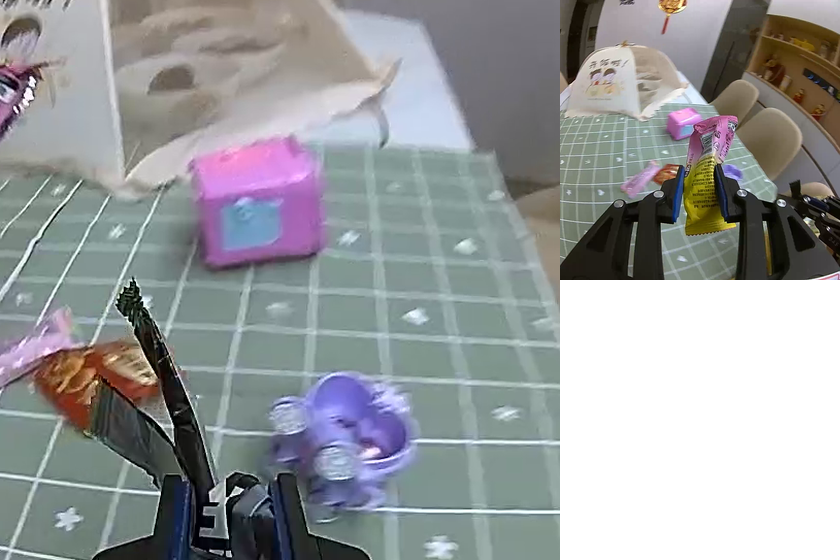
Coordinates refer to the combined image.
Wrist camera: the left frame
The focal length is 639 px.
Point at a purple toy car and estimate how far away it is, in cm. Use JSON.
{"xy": [343, 434], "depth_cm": 30.6}
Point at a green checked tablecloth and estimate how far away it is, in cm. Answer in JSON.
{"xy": [431, 367], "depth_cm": 40.0}
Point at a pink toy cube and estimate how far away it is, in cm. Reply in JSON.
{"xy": [256, 202], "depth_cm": 45.0}
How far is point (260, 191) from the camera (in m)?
0.45
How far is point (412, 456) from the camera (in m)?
0.35
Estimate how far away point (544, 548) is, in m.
0.29
